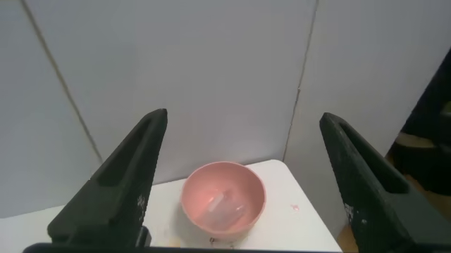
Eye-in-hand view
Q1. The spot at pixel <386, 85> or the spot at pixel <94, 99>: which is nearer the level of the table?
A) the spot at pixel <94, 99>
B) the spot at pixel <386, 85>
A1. B

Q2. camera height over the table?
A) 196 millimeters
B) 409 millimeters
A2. B

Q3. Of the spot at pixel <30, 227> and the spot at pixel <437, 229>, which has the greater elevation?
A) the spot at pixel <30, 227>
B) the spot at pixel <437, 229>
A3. B

